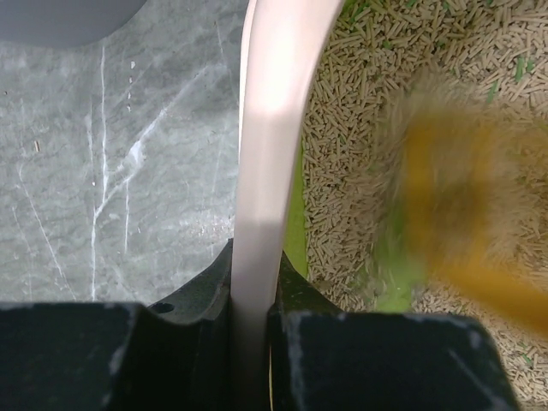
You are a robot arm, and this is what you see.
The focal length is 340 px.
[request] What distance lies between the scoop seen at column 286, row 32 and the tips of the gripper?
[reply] 10.1 cm
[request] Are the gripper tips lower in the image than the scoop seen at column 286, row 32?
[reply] yes
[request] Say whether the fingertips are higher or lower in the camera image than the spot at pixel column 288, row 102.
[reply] lower
